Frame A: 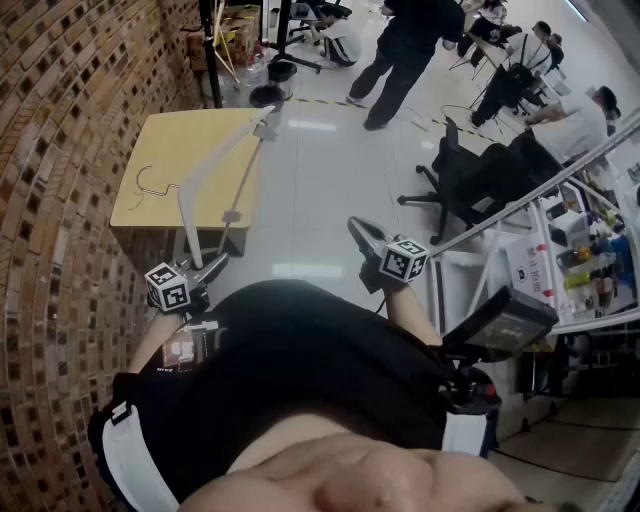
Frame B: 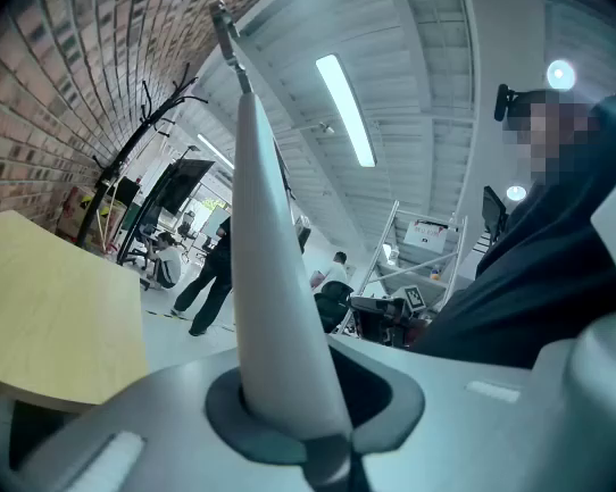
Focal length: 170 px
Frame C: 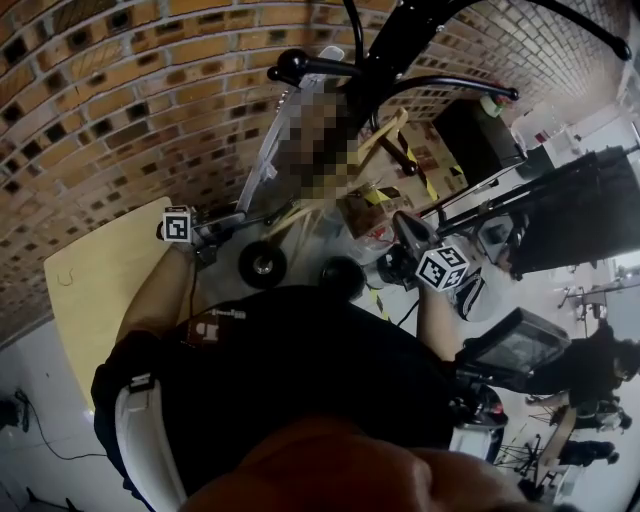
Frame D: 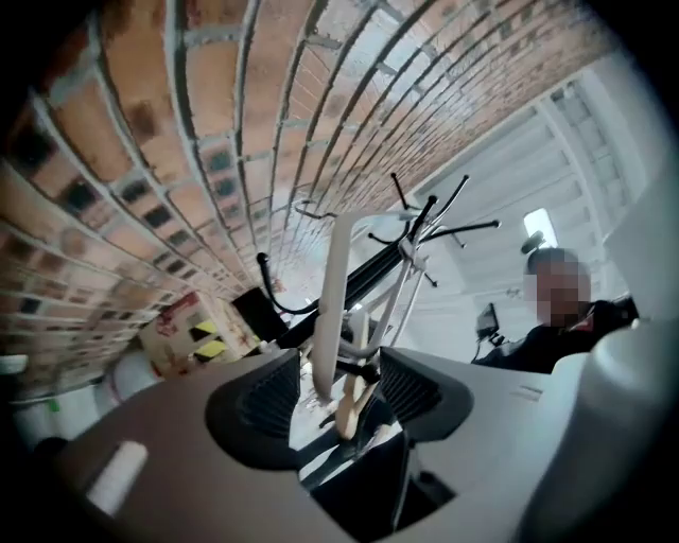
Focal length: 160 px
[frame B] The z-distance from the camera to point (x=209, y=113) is 2.28 metres.
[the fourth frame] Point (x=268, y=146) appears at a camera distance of 0.20 metres.
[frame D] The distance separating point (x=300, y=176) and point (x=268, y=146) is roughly 0.13 metres.
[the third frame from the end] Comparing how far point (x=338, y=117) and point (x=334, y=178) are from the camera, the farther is point (x=334, y=178).
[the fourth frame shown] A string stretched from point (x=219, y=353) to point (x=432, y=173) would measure 1.66 metres.
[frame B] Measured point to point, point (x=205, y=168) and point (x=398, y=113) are 1.94 metres apart.
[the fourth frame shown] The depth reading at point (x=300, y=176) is 0.32 metres.
